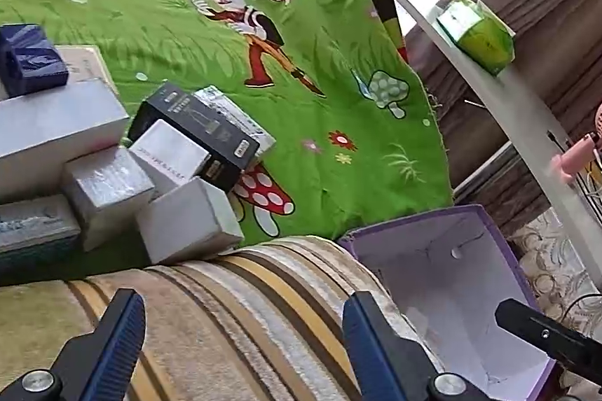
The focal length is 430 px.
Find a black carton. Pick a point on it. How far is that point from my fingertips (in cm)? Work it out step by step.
Where the fingertips would meet: pixel (240, 298), depth: about 13.1 cm
Black carton: pixel (231, 148), depth: about 29.4 cm
Forward = object depth - fingertip depth = 29.4 - 13.1 = 16.3 cm
Right of the fingertips: about -0.6 cm
Down from the fingertips: about -6.0 cm
Distance = sqrt(forward^2 + right^2 + down^2) = sqrt(16.3^2 + (-0.6)^2 + (-6.0)^2) = 17.4 cm
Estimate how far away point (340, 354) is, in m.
0.176
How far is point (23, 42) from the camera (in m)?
0.206
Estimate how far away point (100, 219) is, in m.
0.218
